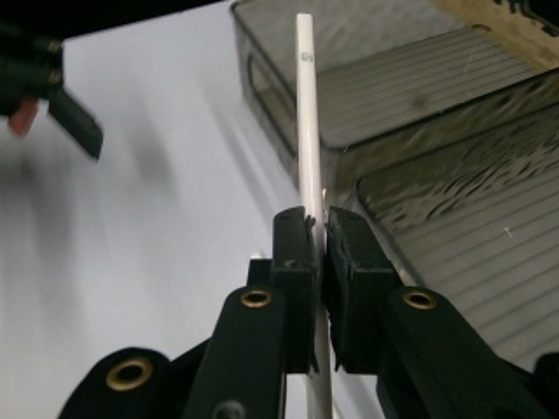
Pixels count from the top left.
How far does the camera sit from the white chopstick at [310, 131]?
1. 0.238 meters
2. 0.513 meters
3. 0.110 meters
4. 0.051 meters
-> 3.
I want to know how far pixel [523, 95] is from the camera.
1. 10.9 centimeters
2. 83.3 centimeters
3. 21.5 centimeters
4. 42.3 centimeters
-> 3.
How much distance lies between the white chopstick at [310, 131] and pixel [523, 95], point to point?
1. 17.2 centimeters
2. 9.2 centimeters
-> 1.
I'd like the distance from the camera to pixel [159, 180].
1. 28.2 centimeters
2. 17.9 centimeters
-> 1.
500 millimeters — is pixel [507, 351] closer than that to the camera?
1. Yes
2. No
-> 1.
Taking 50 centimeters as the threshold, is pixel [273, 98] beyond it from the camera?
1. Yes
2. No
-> 2.
